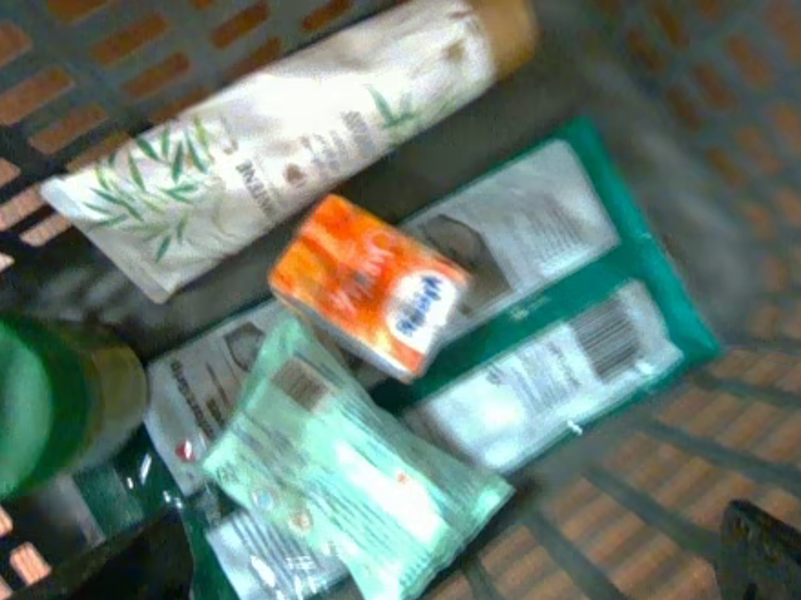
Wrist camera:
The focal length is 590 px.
Prompt: If I wanted my jaws lined up with the green packet @ (316, 458), how far would I slide sideways in millimetres?
Response: left: 57 millimetres

Prompt: Which is closer to the end-of-arm tool, the barcode @ (604, 327) or the bottle @ (8, 393)?
Response: the bottle

